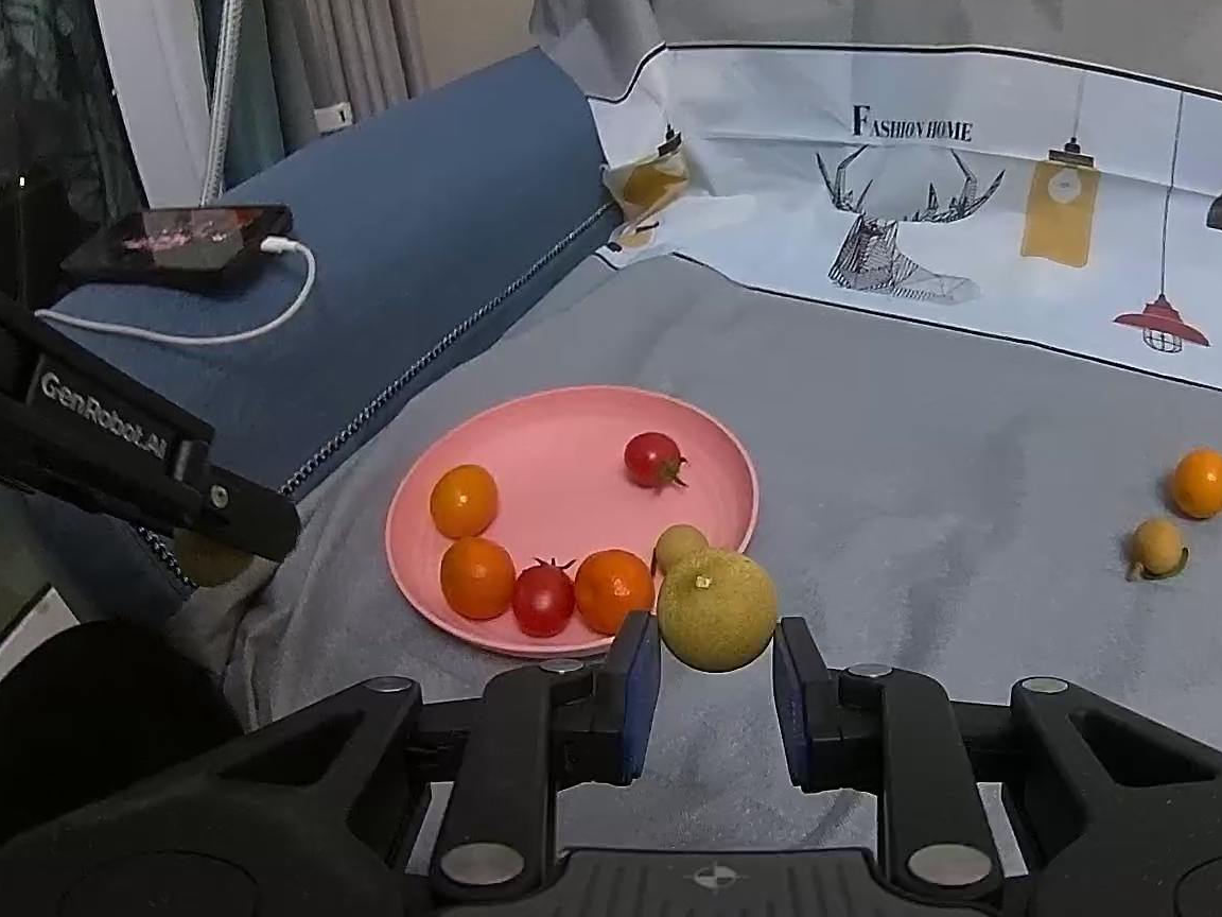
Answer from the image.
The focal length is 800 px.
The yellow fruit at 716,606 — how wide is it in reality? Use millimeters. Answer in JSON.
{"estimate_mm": 21}
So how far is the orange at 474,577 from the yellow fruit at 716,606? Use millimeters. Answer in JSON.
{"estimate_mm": 251}
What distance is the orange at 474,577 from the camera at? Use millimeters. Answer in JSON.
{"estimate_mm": 353}
